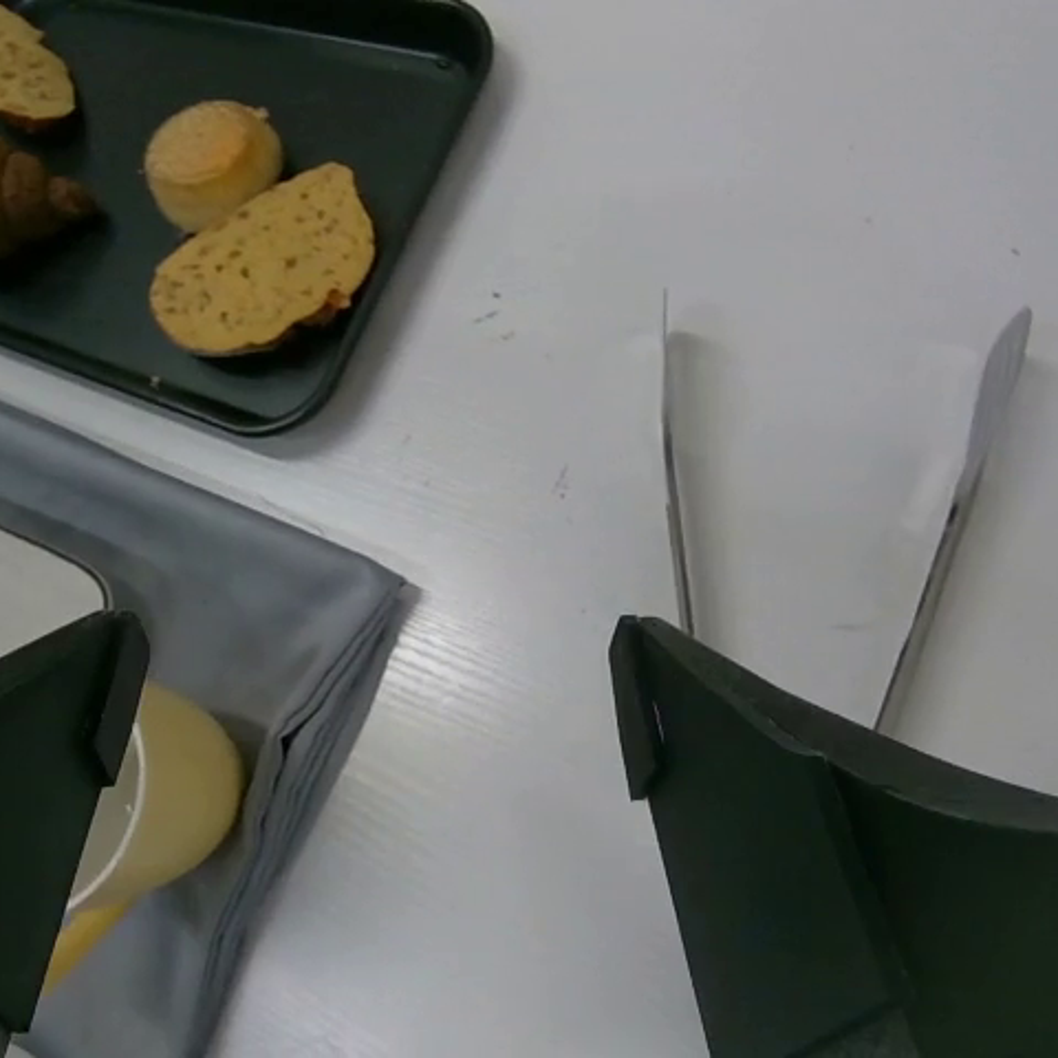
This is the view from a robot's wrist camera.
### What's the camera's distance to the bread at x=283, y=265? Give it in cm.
39.6cm

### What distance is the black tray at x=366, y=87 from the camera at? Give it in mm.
441mm

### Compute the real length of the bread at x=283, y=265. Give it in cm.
10.8cm

